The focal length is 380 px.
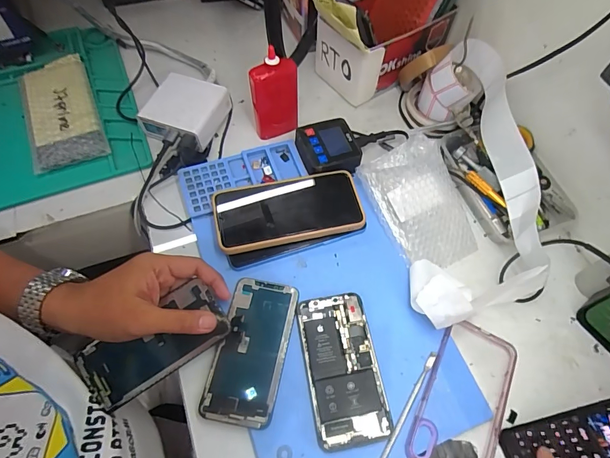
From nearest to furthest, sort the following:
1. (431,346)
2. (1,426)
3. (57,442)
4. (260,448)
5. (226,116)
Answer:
(1,426)
(57,442)
(260,448)
(431,346)
(226,116)

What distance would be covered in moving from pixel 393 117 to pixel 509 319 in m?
0.31

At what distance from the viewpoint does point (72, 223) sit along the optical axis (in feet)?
1.56

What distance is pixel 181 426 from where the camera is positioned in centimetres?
53.5

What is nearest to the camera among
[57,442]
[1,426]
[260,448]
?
[1,426]

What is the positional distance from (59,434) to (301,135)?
1.252 feet

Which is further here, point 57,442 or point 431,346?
point 431,346

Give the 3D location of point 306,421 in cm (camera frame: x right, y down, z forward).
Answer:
(0.1, 17.9, 34.8)

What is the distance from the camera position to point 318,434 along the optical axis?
0.34 meters

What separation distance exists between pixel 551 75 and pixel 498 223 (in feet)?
0.59

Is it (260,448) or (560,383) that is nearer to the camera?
(260,448)

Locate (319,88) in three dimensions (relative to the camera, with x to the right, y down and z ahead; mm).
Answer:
(23, -213, 578)

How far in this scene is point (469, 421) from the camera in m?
0.35

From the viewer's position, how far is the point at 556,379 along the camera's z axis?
0.38 metres

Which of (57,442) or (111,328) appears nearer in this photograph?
(57,442)

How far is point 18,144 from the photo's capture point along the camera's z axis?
0.52m

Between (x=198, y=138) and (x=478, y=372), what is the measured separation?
1.388 feet

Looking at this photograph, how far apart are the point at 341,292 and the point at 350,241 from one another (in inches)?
2.54

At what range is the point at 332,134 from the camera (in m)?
0.48

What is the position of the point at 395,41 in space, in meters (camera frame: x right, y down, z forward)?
(0.119, -0.244, 0.493)

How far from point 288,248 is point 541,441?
30.3cm

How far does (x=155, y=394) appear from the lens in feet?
1.66

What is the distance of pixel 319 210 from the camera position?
1.427 feet
